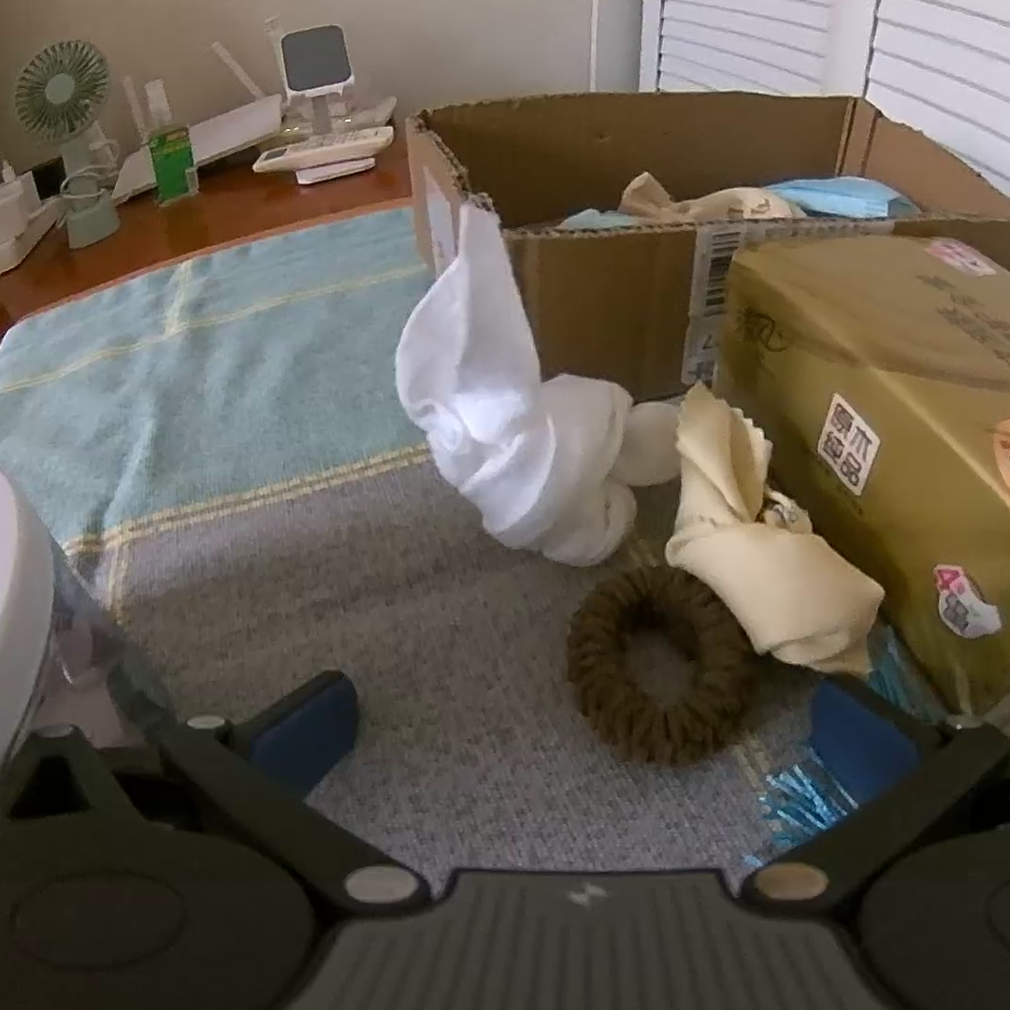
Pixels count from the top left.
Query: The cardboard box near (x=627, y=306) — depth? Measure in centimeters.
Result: 18.9 centimeters from the camera.
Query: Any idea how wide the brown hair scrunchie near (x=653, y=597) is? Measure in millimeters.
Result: Roughly 38 millimeters.
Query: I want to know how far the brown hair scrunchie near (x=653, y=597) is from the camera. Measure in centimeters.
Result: The camera is 15.6 centimeters from the brown hair scrunchie near (x=653, y=597).
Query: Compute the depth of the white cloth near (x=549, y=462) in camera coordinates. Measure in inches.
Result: I'd estimate 5.7 inches.
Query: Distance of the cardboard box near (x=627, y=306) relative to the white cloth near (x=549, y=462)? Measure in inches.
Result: About 2.6 inches, straight-line.
